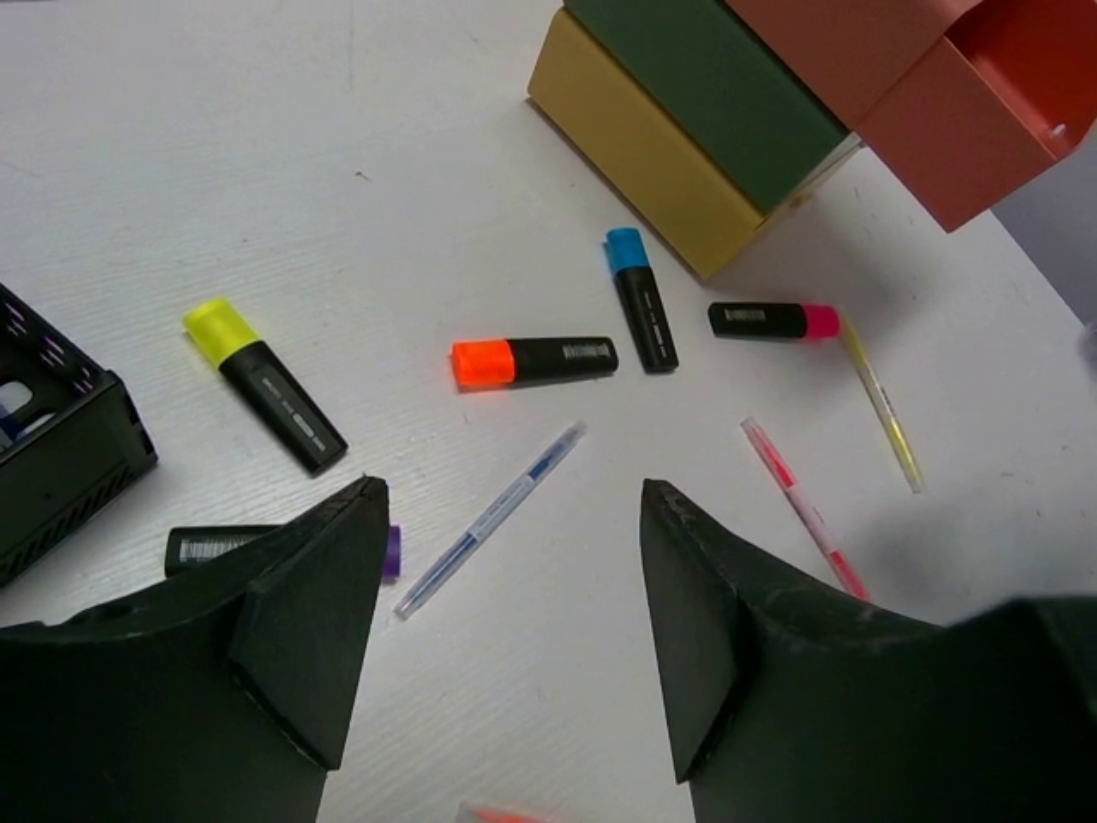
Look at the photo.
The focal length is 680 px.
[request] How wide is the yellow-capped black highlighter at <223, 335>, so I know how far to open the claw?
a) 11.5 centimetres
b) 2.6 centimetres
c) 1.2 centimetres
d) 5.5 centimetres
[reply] b) 2.6 centimetres
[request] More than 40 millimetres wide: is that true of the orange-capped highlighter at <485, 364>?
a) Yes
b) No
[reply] b) No
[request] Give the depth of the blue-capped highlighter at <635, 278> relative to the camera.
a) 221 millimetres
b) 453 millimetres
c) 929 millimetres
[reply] b) 453 millimetres
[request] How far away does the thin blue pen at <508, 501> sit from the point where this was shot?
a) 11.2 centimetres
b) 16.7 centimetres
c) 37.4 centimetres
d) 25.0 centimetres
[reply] c) 37.4 centimetres
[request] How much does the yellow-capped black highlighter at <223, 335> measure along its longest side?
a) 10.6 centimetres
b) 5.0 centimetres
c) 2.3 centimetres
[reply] a) 10.6 centimetres
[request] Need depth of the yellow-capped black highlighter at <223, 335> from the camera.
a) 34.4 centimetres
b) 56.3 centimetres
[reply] a) 34.4 centimetres
